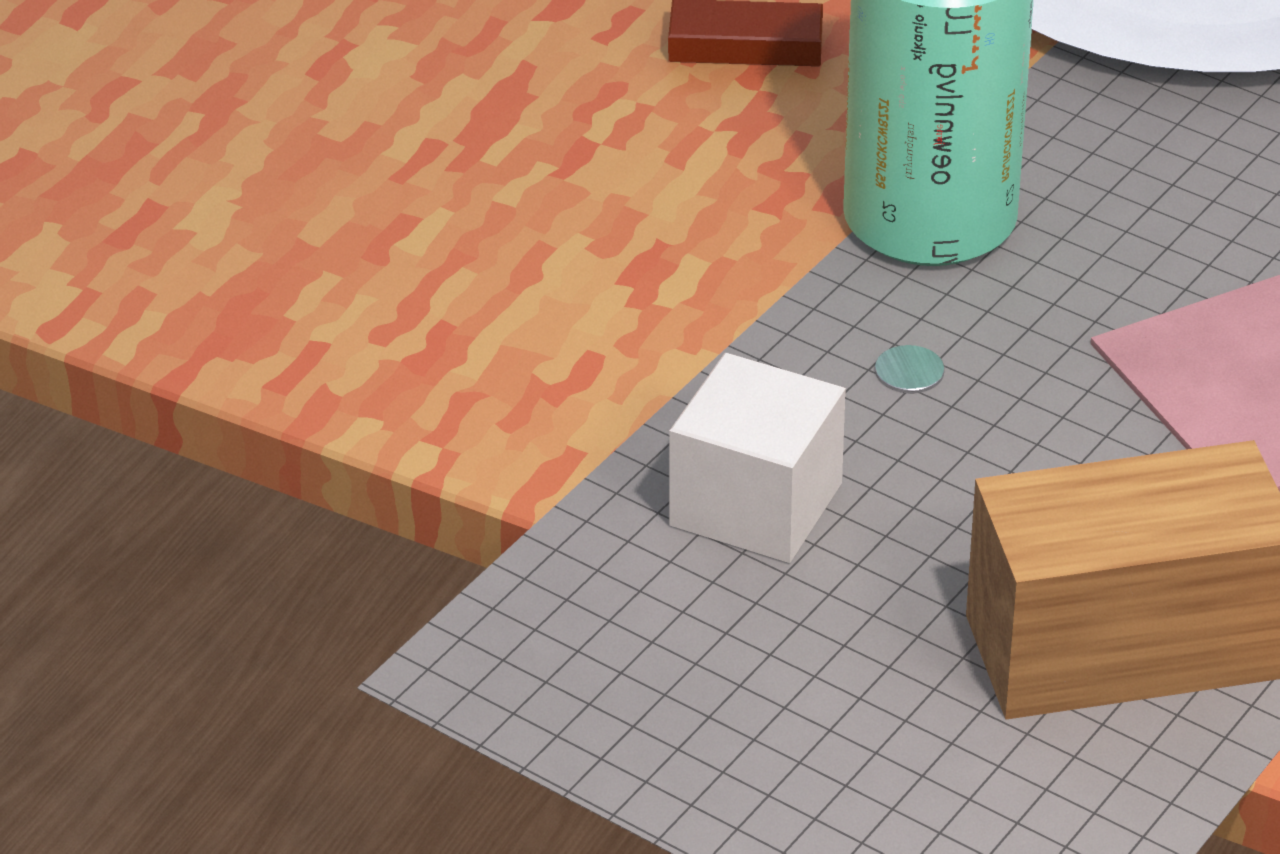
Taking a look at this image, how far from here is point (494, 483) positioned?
1281mm

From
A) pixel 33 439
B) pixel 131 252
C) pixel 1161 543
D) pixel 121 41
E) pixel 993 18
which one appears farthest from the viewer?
pixel 33 439

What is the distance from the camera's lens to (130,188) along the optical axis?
4.627 feet

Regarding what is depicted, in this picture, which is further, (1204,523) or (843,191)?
(843,191)

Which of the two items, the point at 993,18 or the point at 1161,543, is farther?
the point at 993,18

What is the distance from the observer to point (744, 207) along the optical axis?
4.587 ft

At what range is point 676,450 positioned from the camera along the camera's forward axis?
123.8 cm

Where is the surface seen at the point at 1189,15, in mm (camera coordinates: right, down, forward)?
(220, -165, 1484)

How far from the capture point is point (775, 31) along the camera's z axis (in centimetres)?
146.2

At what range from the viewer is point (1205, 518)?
117.4 centimetres

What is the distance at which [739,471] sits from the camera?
4.040ft

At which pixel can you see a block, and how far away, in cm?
(745,32), 146.2 cm

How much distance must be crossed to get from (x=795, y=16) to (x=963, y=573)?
31.3 centimetres

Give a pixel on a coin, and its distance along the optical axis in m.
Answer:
(909,369), 1.322 m

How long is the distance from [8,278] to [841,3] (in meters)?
0.361

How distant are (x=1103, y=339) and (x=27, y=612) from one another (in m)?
1.316

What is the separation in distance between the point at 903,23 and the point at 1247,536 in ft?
0.785

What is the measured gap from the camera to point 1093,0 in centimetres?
148.9

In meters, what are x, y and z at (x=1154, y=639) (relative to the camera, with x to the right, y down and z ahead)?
(0.164, 0.068, 1.182)
